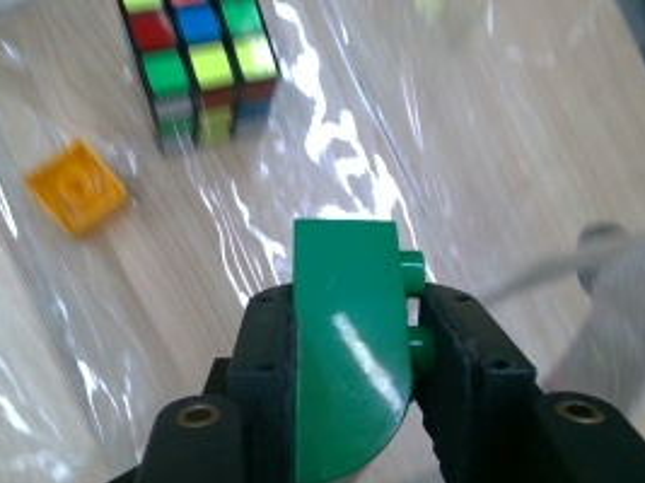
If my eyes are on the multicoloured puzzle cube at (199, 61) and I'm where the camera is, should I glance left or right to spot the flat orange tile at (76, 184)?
left
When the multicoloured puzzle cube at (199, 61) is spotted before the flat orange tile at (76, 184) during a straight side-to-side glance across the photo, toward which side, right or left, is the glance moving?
left
